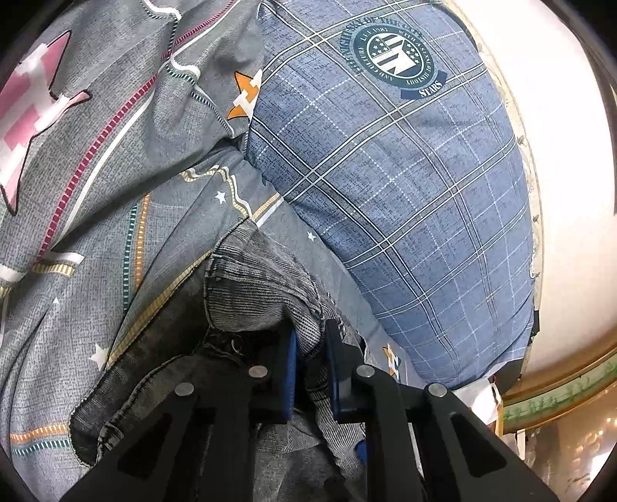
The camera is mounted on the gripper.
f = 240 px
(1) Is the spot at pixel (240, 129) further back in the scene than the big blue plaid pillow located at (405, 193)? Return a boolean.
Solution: False
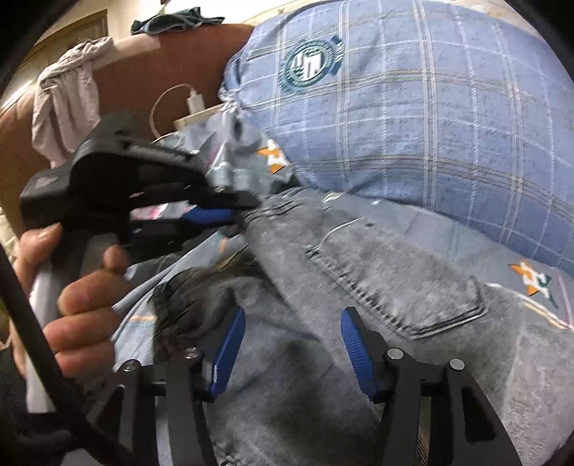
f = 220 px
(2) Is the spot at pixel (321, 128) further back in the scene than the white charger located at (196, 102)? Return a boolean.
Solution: False
